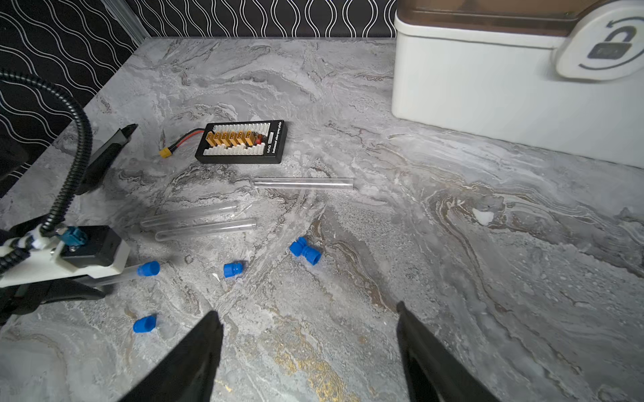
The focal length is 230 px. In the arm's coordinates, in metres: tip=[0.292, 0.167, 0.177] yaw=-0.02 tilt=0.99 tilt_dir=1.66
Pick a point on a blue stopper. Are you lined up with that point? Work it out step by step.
Blue stopper: at (144, 325)
Where the gripper would land if lowered vertically: (340, 332)
Error right in the image ≈ -0.229 m
Error up in the image ≈ 0.004 m
Image right, in the arm's axes = (cos(yaw), sin(yaw)) = (cos(-0.02), sin(-0.02)) = (1.000, -0.020)
Image up, in the arm's axes = (-sin(yaw), cos(yaw)) = (0.020, 1.000)
Move = error right × image right + error up × image up = -0.229 × (1.000, -0.020) + 0.004 × (0.020, 1.000) = (-0.229, 0.009) m
New position = tip + move = (0.292, 0.167) + (-0.229, 0.009) = (0.063, 0.176) m
Length of the move = √((-0.229)² + 0.009²) = 0.229 m
Lined up (within 0.02 m)? 0.229 ≥ 0.02, so no
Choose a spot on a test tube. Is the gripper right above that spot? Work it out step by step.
Test tube: at (195, 212)
Where the gripper would land if lowered vertically: (340, 332)
Error right in the image ≈ -0.208 m
Error up in the image ≈ 0.145 m
Image right, in the arm's axes = (cos(yaw), sin(yaw)) = (cos(-0.02), sin(-0.02)) = (1.000, -0.020)
Image up, in the arm's axes = (-sin(yaw), cos(yaw)) = (0.020, 1.000)
Move = error right × image right + error up × image up = -0.208 × (1.000, -0.020) + 0.145 × (0.020, 1.000) = (-0.205, 0.149) m
New position = tip + move = (0.292, 0.167) + (-0.205, 0.149) = (0.087, 0.316) m
Length of the move = √((-0.205)² + 0.149²) = 0.253 m
Lined up (within 0.02 m)? 0.253 ≥ 0.02, so no
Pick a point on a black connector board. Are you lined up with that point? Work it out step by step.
Black connector board: at (249, 141)
Where the gripper would land if lowered vertically: (340, 332)
Error right in the image ≈ -0.127 m
Error up in the image ≈ 0.243 m
Image right, in the arm's axes = (cos(yaw), sin(yaw)) = (cos(-0.02), sin(-0.02)) = (1.000, -0.020)
Image up, in the arm's axes = (-sin(yaw), cos(yaw)) = (0.020, 1.000)
Move = error right × image right + error up × image up = -0.127 × (1.000, -0.020) + 0.243 × (0.020, 1.000) = (-0.122, 0.246) m
New position = tip + move = (0.292, 0.167) + (-0.122, 0.246) = (0.170, 0.413) m
Length of the move = √((-0.122)² + 0.246²) = 0.275 m
Lined up (within 0.02 m)? 0.275 ≥ 0.02, so no
